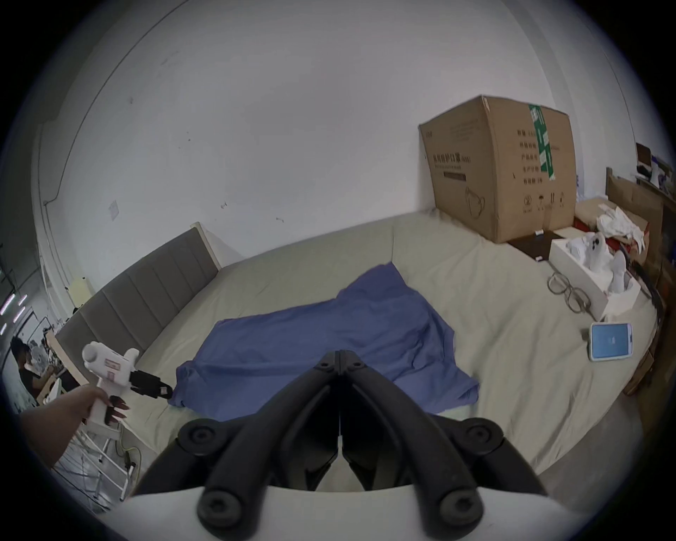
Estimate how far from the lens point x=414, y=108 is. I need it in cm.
Estimated at 80.7 centimeters.
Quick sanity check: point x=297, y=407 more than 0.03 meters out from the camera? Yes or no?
Yes.
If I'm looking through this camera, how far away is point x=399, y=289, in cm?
Somewhere near 49.4 centimeters.
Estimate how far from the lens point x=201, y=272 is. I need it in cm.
It's roughly 110.4 centimeters from the lens.
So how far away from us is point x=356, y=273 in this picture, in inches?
The camera is 25.3 inches from point x=356, y=273.
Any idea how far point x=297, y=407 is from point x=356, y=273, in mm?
roughly 587 millimeters
